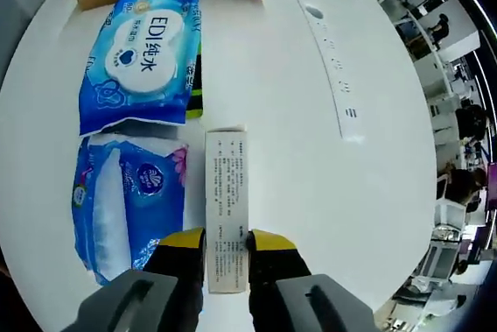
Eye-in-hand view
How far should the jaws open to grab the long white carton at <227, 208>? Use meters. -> 0.026
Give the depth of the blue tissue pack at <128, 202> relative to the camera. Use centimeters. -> 9.7
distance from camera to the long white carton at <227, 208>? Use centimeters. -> 11.0
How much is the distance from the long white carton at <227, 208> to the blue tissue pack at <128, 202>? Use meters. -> 0.062
